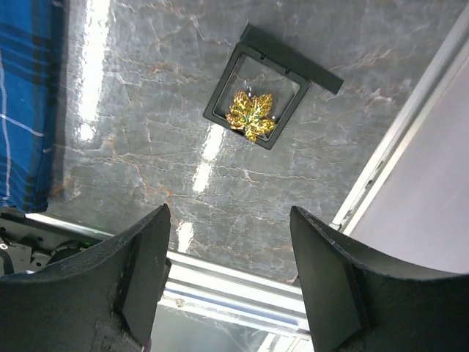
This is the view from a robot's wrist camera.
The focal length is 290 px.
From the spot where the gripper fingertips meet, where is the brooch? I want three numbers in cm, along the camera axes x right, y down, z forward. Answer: (1.7, -7.3, 9.8)
